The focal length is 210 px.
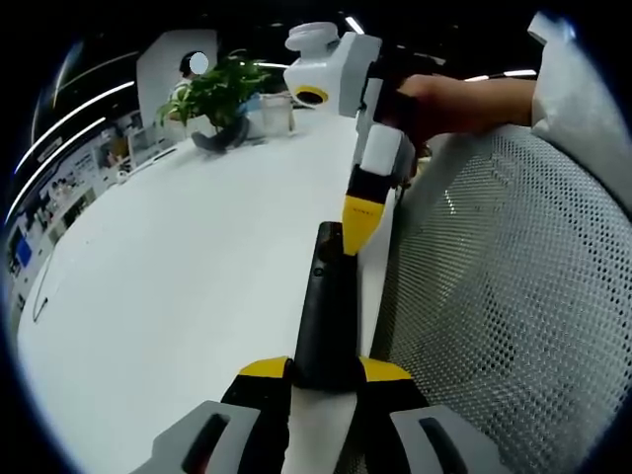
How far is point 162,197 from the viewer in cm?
31.5

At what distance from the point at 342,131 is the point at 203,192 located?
18.43 inches

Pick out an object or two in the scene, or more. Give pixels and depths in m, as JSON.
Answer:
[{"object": "black remote", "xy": [325, 306], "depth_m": 0.142}]

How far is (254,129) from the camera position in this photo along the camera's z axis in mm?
527

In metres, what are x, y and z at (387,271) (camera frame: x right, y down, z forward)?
(0.056, 0.017, 0.188)

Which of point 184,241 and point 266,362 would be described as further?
point 184,241

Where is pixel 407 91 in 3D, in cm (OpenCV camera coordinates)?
(6.0, -12.0, 11.3)

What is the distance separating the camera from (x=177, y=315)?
0.15 metres

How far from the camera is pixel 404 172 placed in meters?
0.13

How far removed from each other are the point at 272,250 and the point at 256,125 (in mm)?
516

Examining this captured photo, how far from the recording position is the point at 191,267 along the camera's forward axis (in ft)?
0.61

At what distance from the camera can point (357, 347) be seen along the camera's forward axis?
13.3 centimetres

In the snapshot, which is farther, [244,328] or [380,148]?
[244,328]

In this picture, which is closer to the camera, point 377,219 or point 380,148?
point 380,148

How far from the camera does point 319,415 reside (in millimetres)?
99

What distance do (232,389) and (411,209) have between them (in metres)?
0.22

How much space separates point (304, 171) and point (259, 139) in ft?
1.10

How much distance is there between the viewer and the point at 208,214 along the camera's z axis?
0.26 metres
